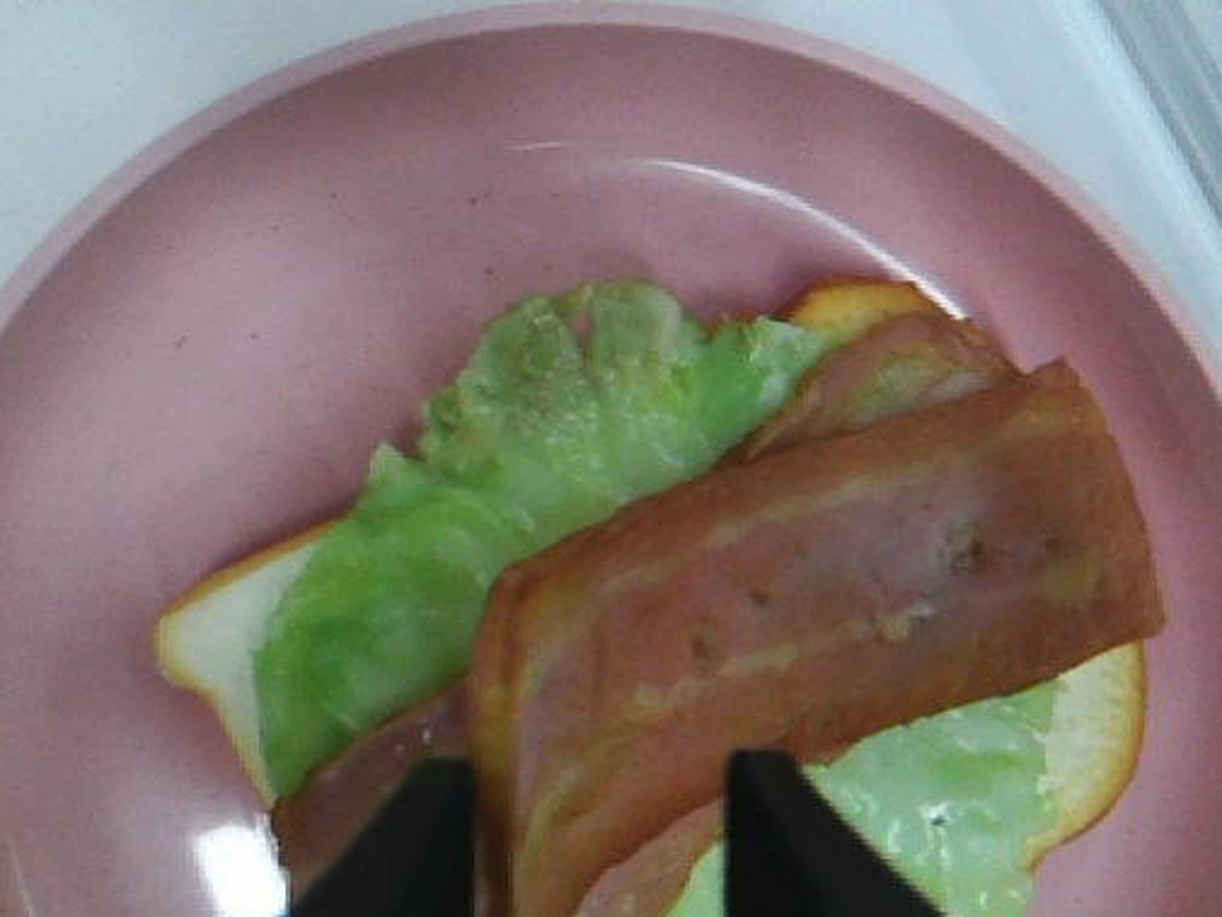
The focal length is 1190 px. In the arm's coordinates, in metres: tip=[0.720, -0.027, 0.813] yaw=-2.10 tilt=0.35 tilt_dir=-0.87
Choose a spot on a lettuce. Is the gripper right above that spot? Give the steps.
Lettuce: at (531, 463)
Where the gripper would land: (568, 788)
Gap right in the image ≈ -0.002 m
Gap up in the image ≈ 0.039 m
Image right, in the arm's axes = (cos(yaw), sin(yaw)) = (cos(-2.10), sin(-2.10)) = (-0.505, -0.863)
Image up, in the arm's axes = (-sin(yaw), cos(yaw)) = (0.863, -0.505)
Move = gap right · image right + gap up · image up = -0.002 · (-0.505, -0.863) + 0.039 · (0.863, -0.505) = (0.035, -0.018) m
Goal = tip + move = (0.720, -0.027) + (0.035, -0.018) = (0.755, -0.045) m
Length of the move = √(0.035² + (-0.018)²) = 0.039 m
Lined up (within 0.02 m)? 0.039 ≥ 0.02, so no
